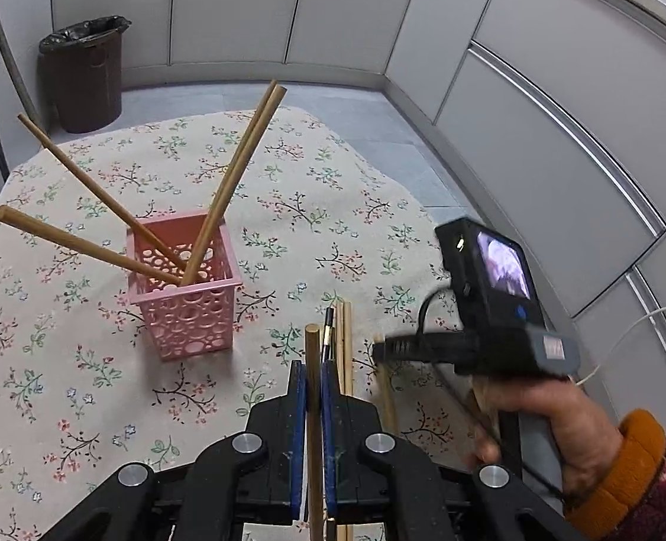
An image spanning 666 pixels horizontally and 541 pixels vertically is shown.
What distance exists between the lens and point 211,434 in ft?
0.867

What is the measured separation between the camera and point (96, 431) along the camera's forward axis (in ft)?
0.764

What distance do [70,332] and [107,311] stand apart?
0.044 metres

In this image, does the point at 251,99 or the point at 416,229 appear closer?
the point at 416,229

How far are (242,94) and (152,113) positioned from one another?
0.317m

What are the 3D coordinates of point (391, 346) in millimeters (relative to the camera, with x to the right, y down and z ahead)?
(42, 53, 251)

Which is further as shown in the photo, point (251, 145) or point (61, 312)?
point (61, 312)

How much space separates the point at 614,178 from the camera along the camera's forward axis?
57.5 cm

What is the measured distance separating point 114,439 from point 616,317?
2.852 feet

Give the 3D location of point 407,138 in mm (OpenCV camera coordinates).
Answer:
(261, -458, 1188)

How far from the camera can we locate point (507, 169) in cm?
86.9

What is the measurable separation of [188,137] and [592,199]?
2.588 feet

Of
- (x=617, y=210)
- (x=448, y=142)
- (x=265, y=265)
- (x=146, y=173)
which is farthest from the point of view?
(x=448, y=142)

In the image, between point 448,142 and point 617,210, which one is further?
point 448,142

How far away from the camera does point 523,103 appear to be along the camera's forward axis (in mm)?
765

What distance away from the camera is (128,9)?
78.3cm

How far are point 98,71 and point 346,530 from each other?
1.109 m

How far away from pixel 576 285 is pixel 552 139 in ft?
1.129

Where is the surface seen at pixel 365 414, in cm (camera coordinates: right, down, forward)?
(0.9, 3.9, 9.4)

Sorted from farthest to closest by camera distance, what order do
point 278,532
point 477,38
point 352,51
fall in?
point 352,51, point 477,38, point 278,532

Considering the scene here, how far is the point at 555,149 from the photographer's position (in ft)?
2.320

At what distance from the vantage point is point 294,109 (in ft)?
1.899

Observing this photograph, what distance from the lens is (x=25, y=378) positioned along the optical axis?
0.234m
